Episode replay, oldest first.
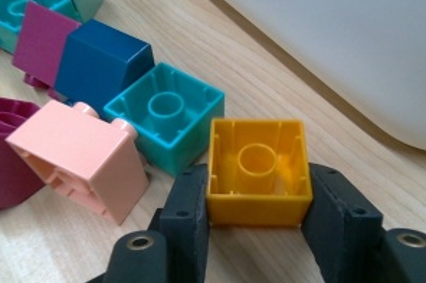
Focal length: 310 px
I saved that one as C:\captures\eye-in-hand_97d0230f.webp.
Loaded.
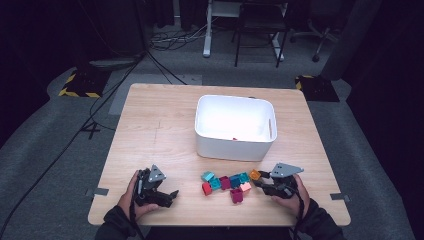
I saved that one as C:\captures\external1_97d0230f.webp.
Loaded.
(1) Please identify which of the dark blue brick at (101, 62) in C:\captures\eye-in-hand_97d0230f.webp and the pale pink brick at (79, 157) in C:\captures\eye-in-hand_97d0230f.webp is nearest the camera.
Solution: The pale pink brick
